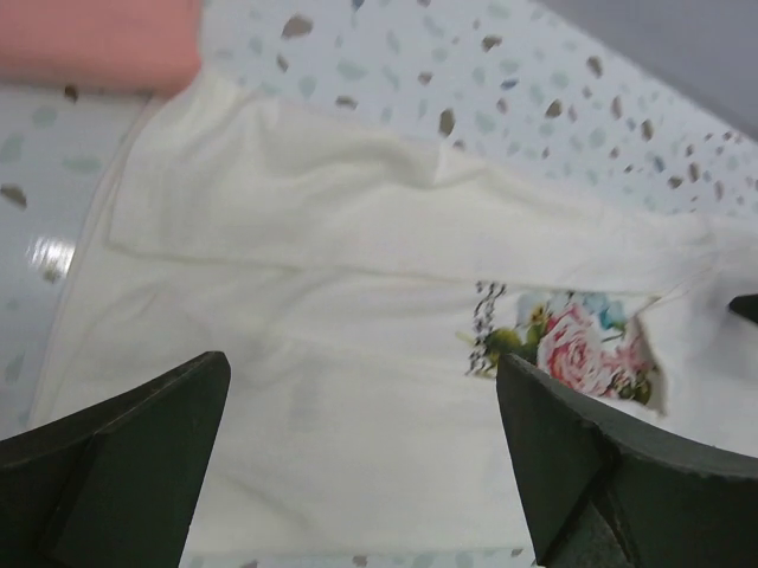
For the fingertips to be even with the thin fabric at pixel column 361, row 266, the arm must advance 12.4 cm.
